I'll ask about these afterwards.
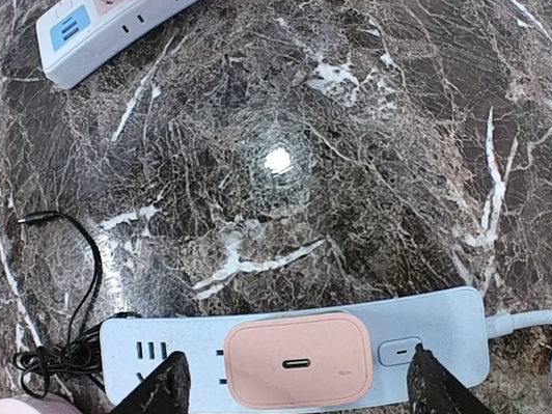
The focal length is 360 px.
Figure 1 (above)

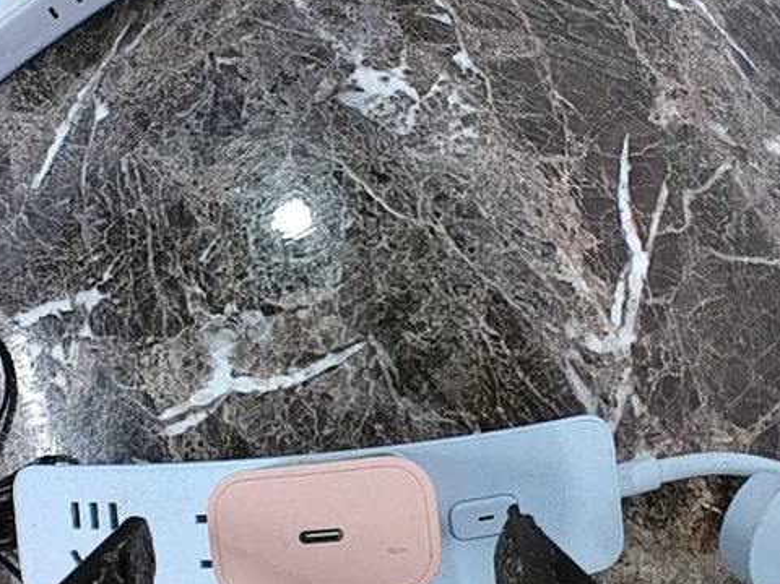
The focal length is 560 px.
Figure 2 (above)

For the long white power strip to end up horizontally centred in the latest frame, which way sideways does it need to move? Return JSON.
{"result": "left"}
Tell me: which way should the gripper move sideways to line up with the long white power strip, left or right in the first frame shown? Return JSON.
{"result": "right"}
